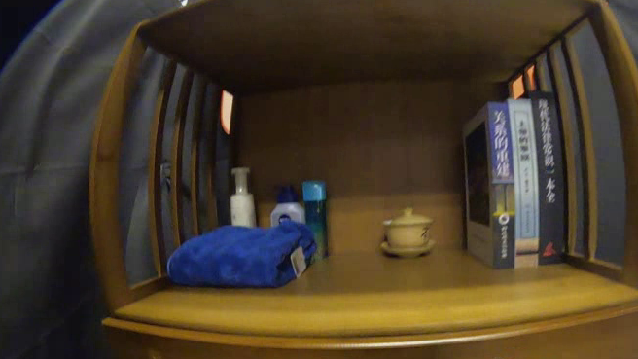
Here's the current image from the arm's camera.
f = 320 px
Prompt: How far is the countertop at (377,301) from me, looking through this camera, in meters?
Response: About 0.278 meters.

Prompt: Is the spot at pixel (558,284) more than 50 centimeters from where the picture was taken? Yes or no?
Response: no

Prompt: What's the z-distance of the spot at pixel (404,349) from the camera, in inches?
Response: Its depth is about 7.5 inches.

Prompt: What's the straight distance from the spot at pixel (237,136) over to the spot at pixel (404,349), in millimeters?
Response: approx 577 millimeters

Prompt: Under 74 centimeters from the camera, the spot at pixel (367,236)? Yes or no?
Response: yes

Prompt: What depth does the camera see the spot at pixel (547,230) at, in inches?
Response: About 12.8 inches.

